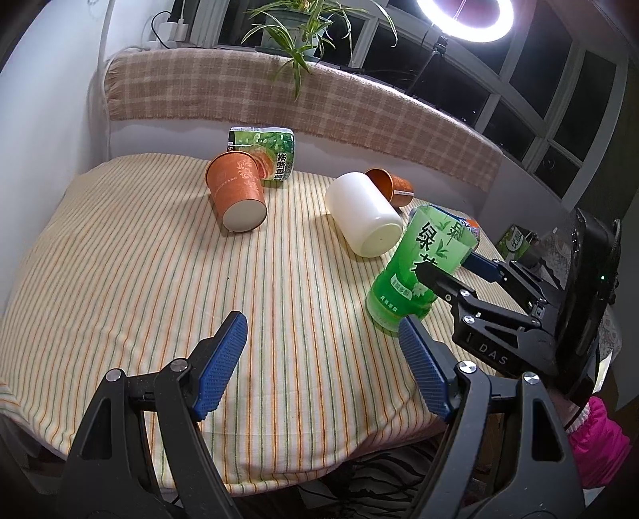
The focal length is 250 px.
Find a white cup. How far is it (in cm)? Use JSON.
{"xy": [369, 224], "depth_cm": 26.8}
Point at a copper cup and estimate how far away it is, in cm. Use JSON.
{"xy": [231, 177], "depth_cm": 25.3}
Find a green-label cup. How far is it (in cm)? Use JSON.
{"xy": [433, 236], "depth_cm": 17.2}
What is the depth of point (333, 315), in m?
0.237
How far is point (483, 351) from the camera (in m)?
0.116
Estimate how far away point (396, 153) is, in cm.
47.1
